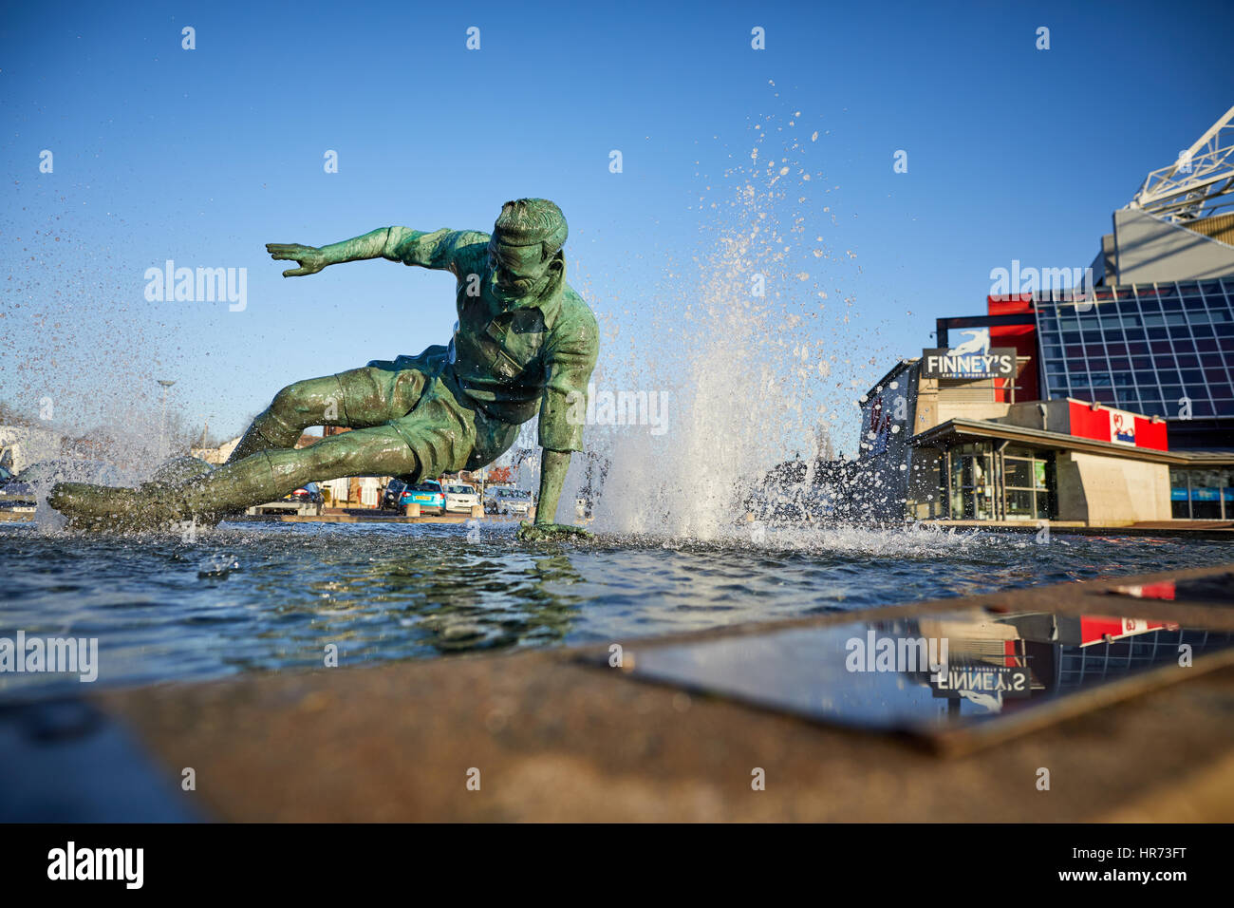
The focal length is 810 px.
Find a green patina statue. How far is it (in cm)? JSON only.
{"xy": [411, 391], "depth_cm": 250.2}
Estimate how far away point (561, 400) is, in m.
2.321
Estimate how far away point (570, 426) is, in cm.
233.9
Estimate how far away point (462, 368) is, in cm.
242.6
